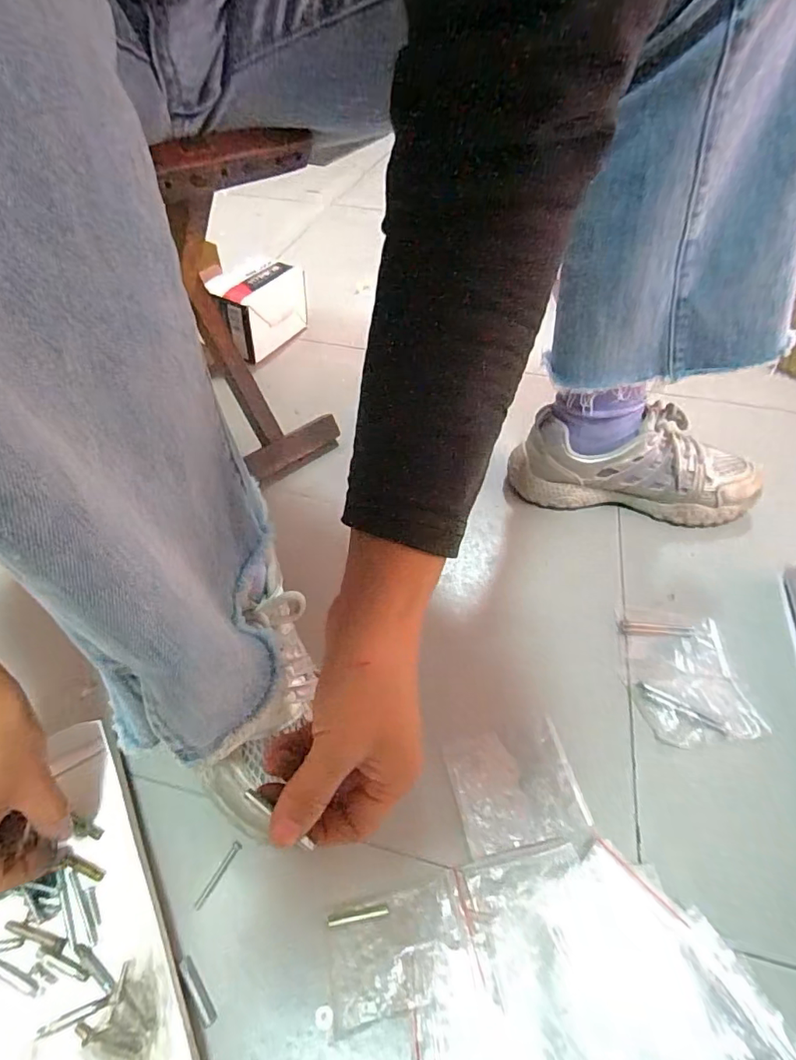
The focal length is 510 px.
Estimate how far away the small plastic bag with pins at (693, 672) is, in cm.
40.6
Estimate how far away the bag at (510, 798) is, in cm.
34.3
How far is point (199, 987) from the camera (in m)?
0.273
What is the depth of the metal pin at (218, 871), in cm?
31.2
